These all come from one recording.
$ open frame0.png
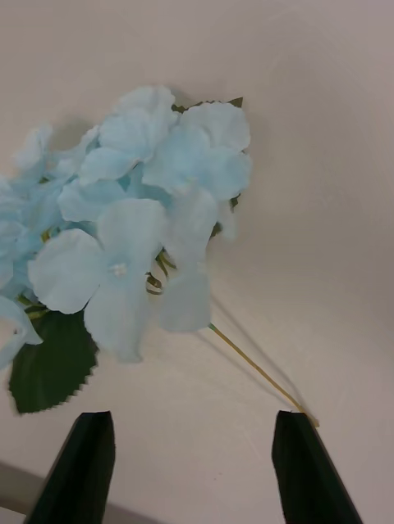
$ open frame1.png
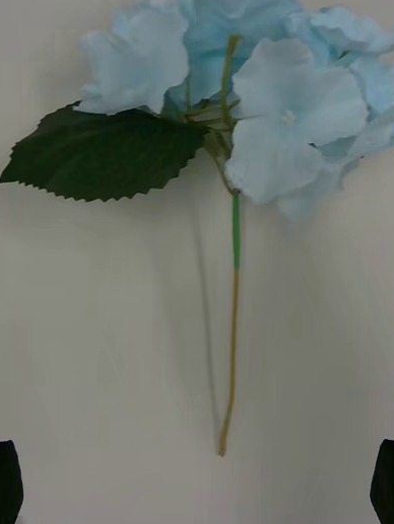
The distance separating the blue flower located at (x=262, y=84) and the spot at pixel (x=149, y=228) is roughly 12.4 cm.
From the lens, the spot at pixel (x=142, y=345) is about 27.2 cm away.
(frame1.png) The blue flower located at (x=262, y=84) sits 15.3 cm from the camera.
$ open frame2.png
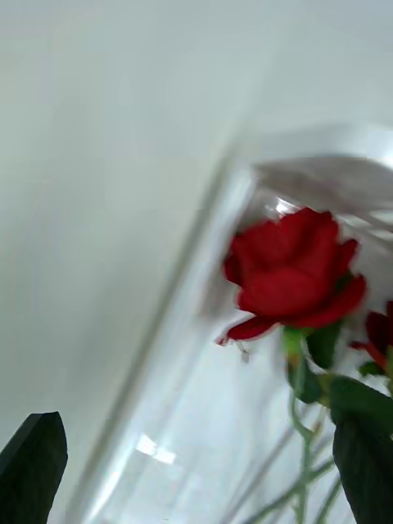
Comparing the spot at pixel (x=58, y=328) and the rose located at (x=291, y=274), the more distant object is the spot at pixel (x=58, y=328).
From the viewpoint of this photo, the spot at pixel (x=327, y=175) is 24.5 cm away.
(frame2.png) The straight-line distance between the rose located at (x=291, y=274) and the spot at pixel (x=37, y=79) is 22.7 cm.
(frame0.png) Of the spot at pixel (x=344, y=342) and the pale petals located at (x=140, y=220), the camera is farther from the spot at pixel (x=344, y=342).
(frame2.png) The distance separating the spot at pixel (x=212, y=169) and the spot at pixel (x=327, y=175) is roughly 8.8 cm.
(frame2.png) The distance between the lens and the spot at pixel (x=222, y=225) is 25.0 cm.
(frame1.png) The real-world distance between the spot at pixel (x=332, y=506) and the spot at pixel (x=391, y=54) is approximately 36.9 cm.
